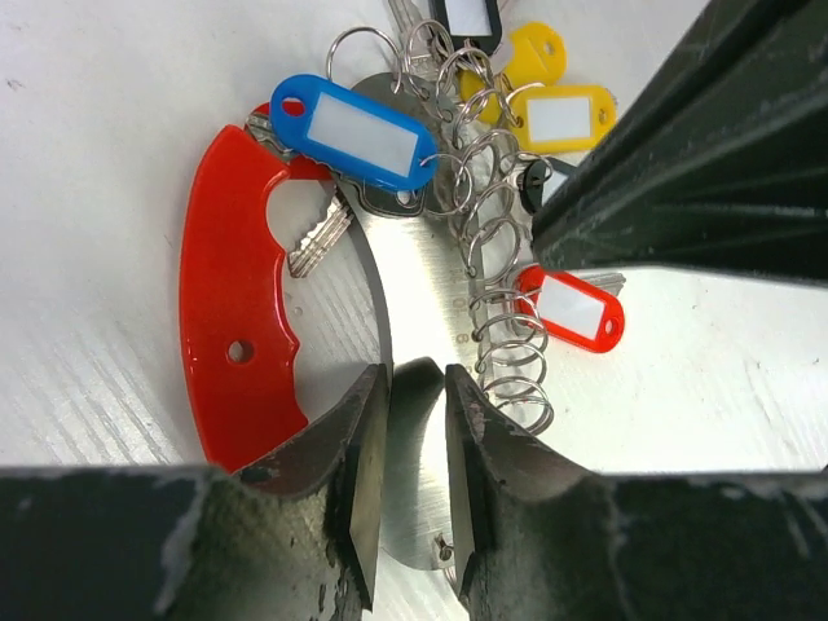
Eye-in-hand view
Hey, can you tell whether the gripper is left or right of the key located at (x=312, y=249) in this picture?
Right
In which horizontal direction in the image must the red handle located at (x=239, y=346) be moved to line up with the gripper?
Right
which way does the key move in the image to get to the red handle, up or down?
Down
